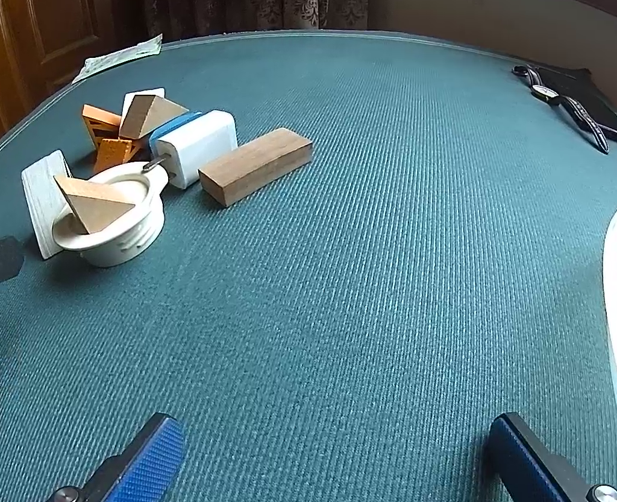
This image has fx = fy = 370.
depth reading for pixel x=49, y=444 (mm):
103
depth reading for pixel x=549, y=117 (mm):
272
depth reading for pixel x=210, y=358 (mm):
128
